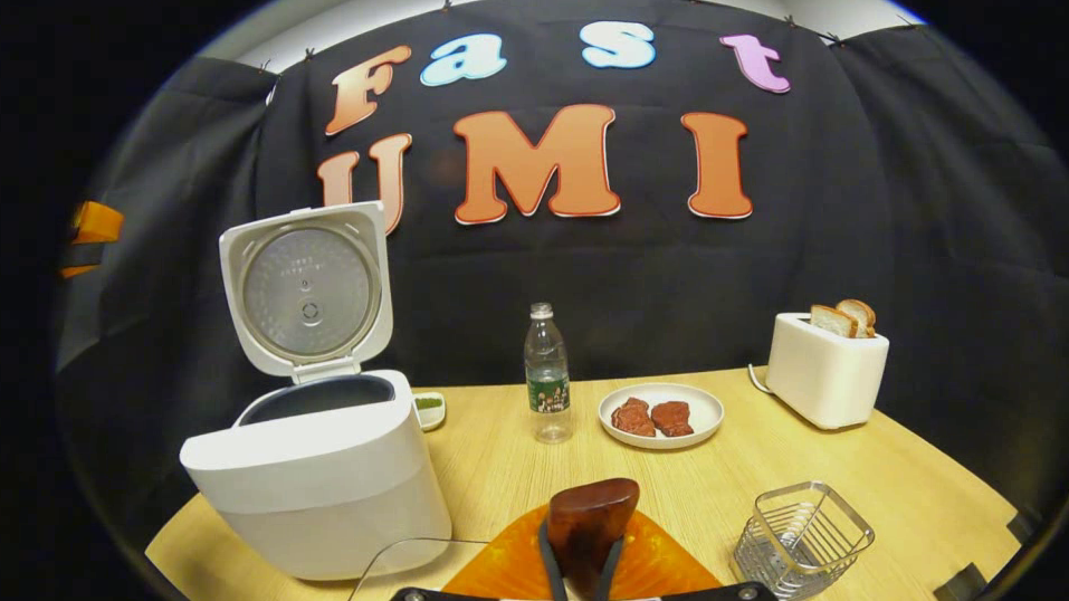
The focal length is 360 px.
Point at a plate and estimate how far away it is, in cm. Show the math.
Pixel: (655, 391)
Edges: (599, 416), (723, 416)
Size in pixels = 723 - 599 = 124 px
Physical size ~ 19.9 cm
Distance = focal length * physical size / size in pixels = 360 * 19.9 / 124 = 57.8 cm
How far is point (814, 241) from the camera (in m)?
0.719
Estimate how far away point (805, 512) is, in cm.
27.9
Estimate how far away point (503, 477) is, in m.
0.422
